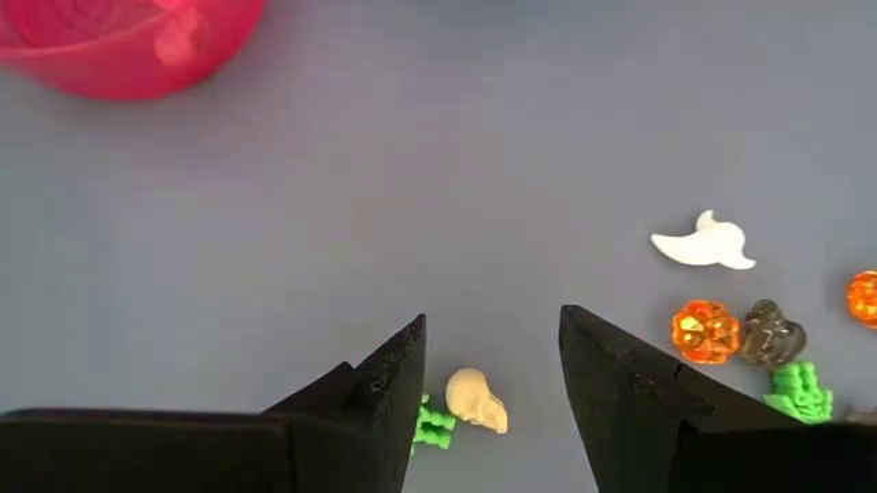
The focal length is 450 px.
If the camera panned left, would the white ghost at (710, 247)'s distance from the centre of the view grow?
yes

To keep the orange pumpkin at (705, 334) from colliding with the tan skull, which sideways direction in the image should it not be moved, left or right?
left

If a sheet slid horizontally across the camera's lens and covered the tan skull before the white ghost, which side did it come in from, right or left?
left

Is the orange pumpkin lost if only the right half of the frame is kept?
no

